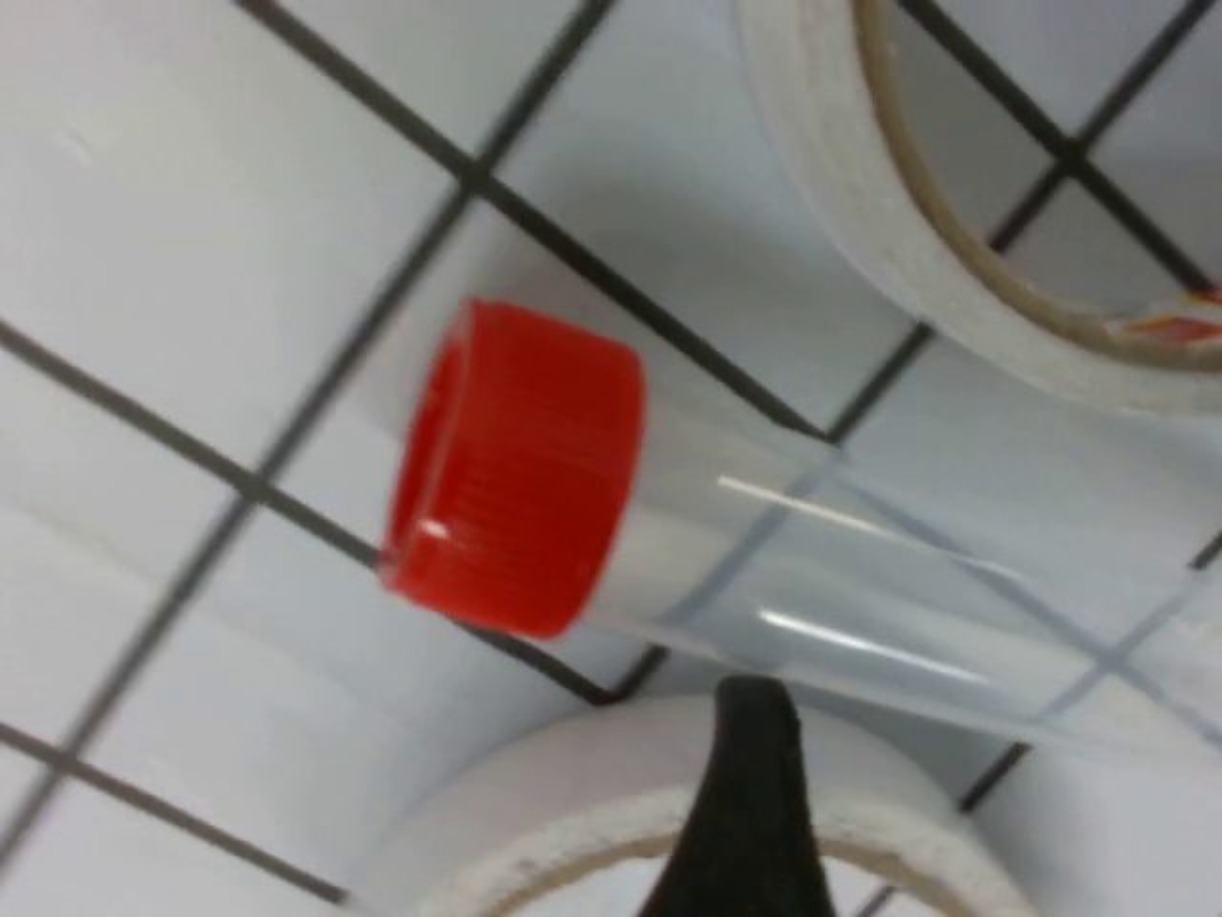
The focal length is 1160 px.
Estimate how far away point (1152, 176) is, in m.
0.123
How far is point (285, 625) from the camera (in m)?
0.124
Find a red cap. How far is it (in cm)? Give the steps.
Pixel: (512, 469)
Edge pixels: (468, 621), (564, 323)
Size in pixels = √((564 - 468)² + (621 - 323)²) = 313 px
Actual size ≈ 2.7 cm
Depth = focal length × actual size / size in pixels = 1160 × 2.7 / 313 = 10.0 cm
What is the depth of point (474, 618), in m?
0.101
